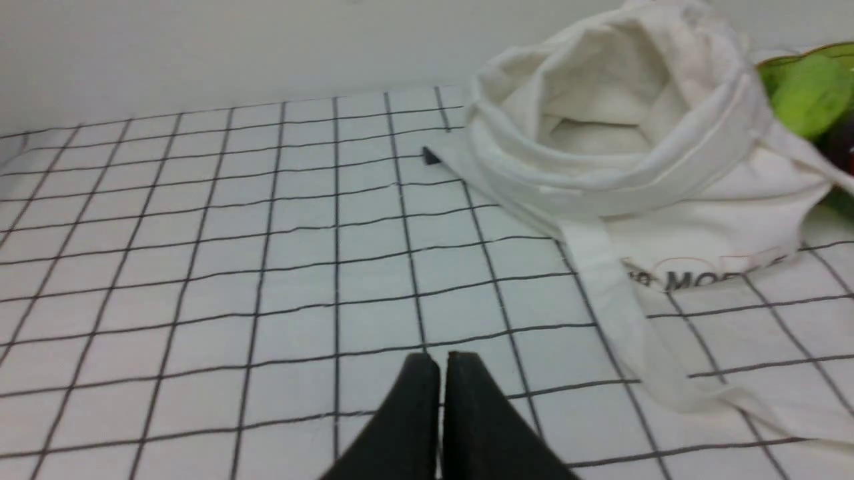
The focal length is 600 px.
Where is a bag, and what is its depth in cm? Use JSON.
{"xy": [624, 142], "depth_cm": 45.2}
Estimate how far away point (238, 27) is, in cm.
50.3
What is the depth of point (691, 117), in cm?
29.9
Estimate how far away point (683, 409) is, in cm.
27.8
